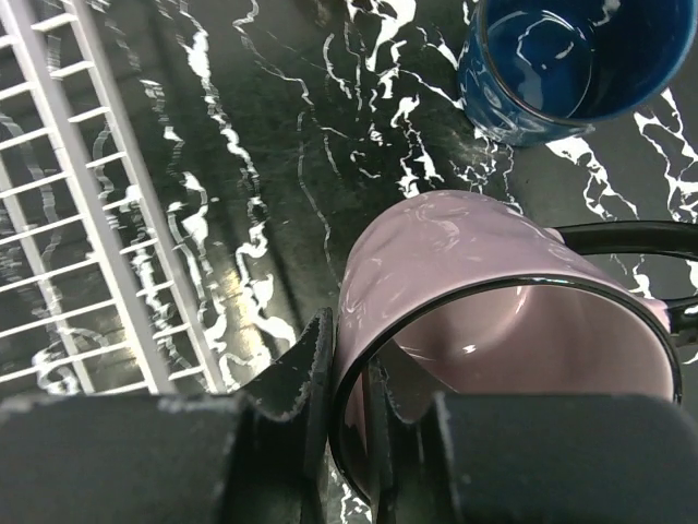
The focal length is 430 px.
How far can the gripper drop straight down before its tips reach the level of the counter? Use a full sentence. The tool tip's height over the counter is 0.135m.
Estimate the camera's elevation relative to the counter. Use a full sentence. The lens's height over the counter is 0.280m.
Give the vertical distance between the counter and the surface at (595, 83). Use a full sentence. Measured up from the counter, the surface at (595, 83) is at 0.017m.
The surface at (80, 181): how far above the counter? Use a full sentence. The surface at (80, 181) is 0.105m above the counter.
